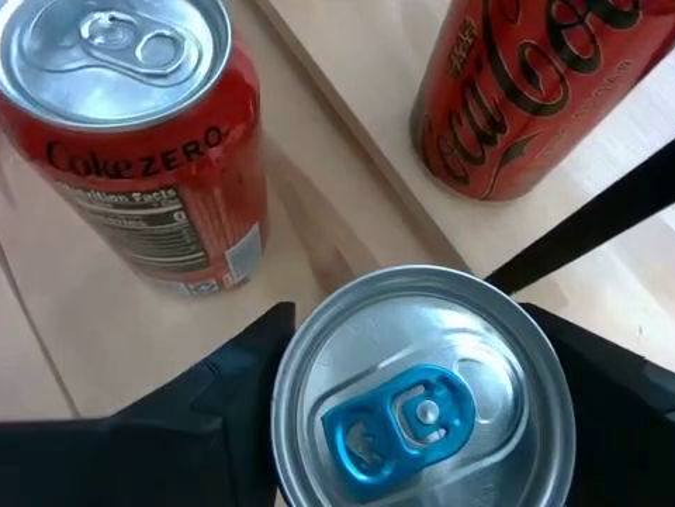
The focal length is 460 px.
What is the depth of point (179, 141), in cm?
10.8
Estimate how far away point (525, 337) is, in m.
0.080
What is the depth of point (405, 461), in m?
0.069
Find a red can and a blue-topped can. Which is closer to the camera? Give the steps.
Red can: pixel (540, 61), depth: about 12.2 cm
Blue-topped can: pixel (422, 421), depth: about 7.3 cm
Comparison: 7.3 < 12.2
Closer to the camera: blue-topped can
